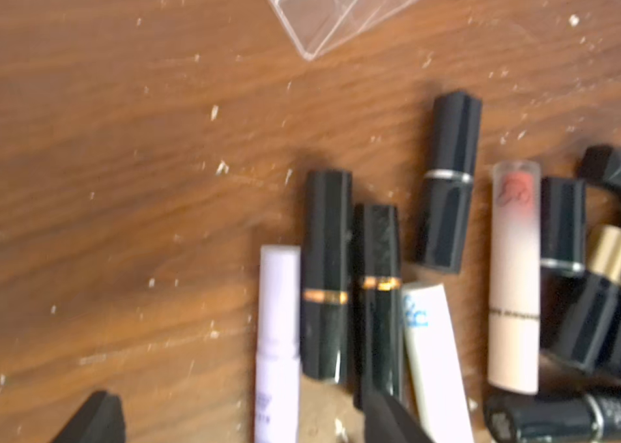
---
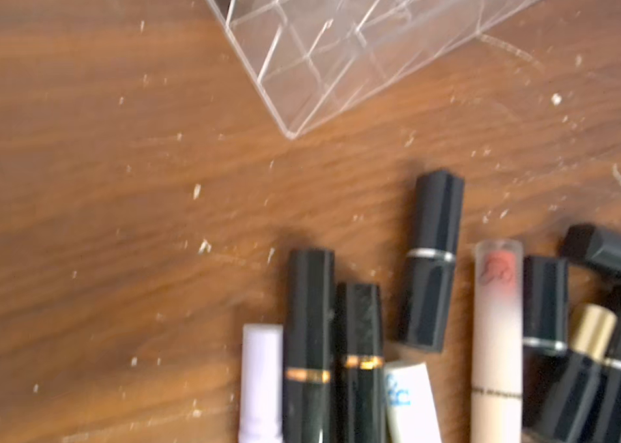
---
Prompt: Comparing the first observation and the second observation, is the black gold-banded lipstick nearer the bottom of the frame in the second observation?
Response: yes

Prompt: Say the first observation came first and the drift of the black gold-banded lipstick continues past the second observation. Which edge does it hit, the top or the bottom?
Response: the bottom

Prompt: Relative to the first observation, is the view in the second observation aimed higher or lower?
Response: higher

